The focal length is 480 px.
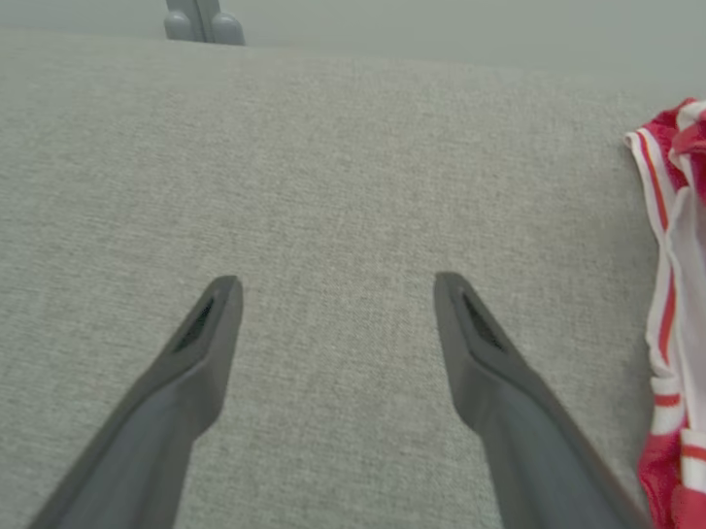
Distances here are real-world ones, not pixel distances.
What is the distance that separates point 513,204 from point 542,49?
470 millimetres

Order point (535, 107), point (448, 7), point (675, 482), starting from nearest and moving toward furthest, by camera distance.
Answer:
point (675, 482)
point (535, 107)
point (448, 7)

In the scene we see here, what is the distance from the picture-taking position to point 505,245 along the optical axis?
0.203m

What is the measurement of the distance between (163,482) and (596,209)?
211 millimetres

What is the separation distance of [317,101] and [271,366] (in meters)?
0.164

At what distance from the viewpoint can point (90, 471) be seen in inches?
2.46

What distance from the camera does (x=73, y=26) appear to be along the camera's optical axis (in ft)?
2.138

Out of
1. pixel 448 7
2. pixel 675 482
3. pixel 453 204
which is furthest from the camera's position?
pixel 448 7

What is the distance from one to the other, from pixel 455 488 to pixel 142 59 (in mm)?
302

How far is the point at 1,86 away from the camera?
27.0cm

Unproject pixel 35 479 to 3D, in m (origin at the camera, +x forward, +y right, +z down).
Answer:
(0.140, -0.097, 0.066)

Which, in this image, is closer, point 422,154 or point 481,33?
point 422,154

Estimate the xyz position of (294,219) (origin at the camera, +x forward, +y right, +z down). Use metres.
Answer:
(0.207, -0.025, -0.019)

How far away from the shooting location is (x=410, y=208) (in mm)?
214

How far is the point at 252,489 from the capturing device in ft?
0.468

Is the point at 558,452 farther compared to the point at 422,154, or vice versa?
the point at 422,154

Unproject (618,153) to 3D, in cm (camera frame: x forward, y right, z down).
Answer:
(24.6, 13.3, -5.5)

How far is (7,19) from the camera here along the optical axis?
65.7cm

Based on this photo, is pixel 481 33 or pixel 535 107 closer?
pixel 535 107

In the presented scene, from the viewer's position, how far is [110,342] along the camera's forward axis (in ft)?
0.550

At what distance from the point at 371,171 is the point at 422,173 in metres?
0.024

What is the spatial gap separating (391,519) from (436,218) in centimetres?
12.0

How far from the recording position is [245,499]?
14.1 centimetres
